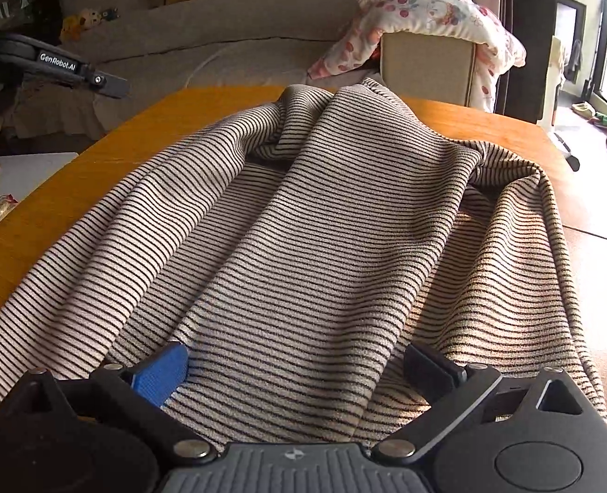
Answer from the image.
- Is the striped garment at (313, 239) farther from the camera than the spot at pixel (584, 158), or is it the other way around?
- The spot at pixel (584, 158)
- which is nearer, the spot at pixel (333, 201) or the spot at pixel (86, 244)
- The spot at pixel (86, 244)
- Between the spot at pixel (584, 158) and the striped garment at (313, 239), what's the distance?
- Approximately 230.4cm
